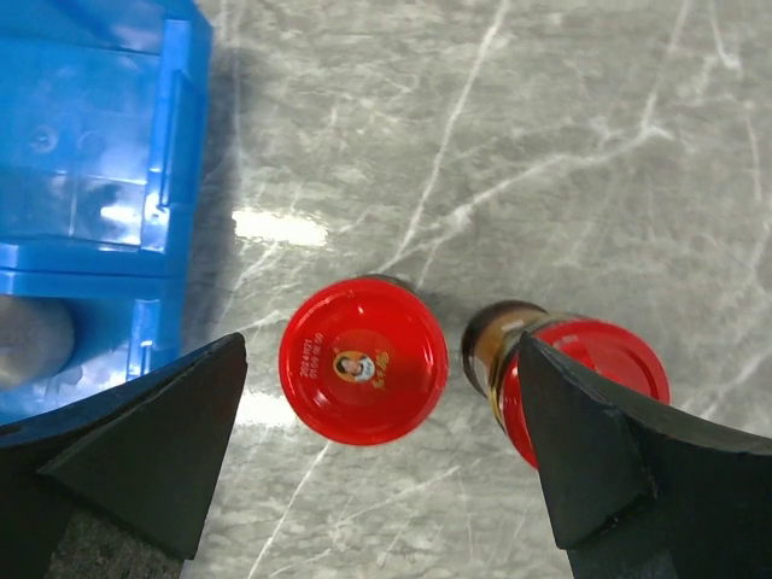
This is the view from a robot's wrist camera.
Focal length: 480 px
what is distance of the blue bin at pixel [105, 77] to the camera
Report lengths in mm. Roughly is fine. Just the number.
307

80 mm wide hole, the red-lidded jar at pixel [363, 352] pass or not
Yes.

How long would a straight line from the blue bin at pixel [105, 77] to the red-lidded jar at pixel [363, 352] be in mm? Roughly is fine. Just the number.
272

